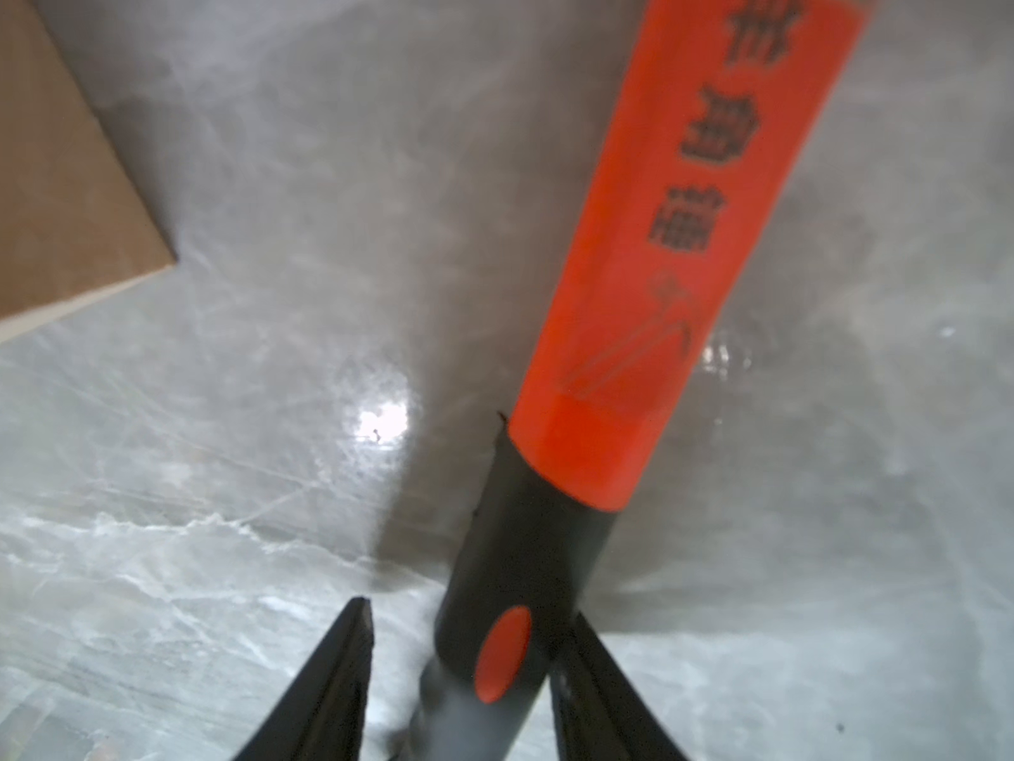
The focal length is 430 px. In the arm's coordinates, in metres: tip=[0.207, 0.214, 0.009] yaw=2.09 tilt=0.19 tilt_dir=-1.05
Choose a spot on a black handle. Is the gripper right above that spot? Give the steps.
Black handle: at (514, 547)
Where the gripper would land: (458, 623)
Gap right in the picture ≈ 0.011 m
Gap up in the picture ≈ 0.035 m
Picture right, in the arm's axes = (cos(yaw), sin(yaw)) = (cos(2.09), sin(2.09)) = (-0.496, 0.868)
Picture up, in the arm's axes = (-sin(yaw), cos(yaw)) = (-0.868, -0.496)
Move = gap right * picture right + gap up * picture up = 0.011 * (-0.496, 0.868) + 0.035 * (-0.868, -0.496) = (-0.036, -0.008) m
Goal = tip + move = (0.207, 0.214) + (-0.036, -0.008) = (0.171, 0.206) m
Distance to move = sqrt((-0.036)^2 + (-0.008)^2) = 0.037 m
Lined up (within 0.02 m)? 0.037 >= 0.02, so no
